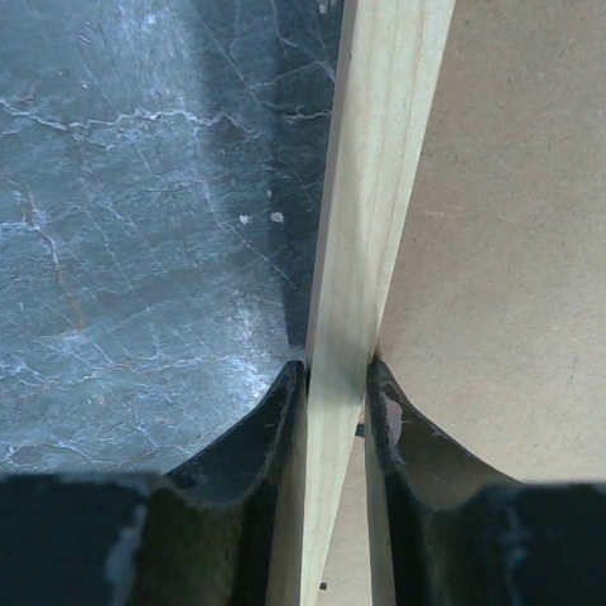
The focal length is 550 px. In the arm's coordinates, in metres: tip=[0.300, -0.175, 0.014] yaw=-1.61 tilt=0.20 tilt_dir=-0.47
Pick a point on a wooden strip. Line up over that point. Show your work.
Wooden strip: pixel (392, 28)
Going straight down, the gripper lands at: (336, 370)
Offset right in the image ≈ 0.011 m
Offset up in the image ≈ 0.085 m
Image right, in the arm's axes = (cos(yaw), sin(yaw)) = (cos(-1.61), sin(-1.61)) = (-0.039, -0.999)
Image up, in the arm's axes = (-sin(yaw), cos(yaw)) = (0.999, -0.039)
Move = offset right × image right + offset up × image up = 0.011 × (-0.039, -0.999) + 0.085 × (0.999, -0.039) = (0.084, -0.014) m
Goal = tip + move = (0.300, -0.175) + (0.084, -0.014) = (0.384, -0.189) m
Length of the move = √(0.084² + (-0.014)²) = 0.085 m
Lined up to begin with (within 0.02 m)? 0.085 ≥ 0.02, so no
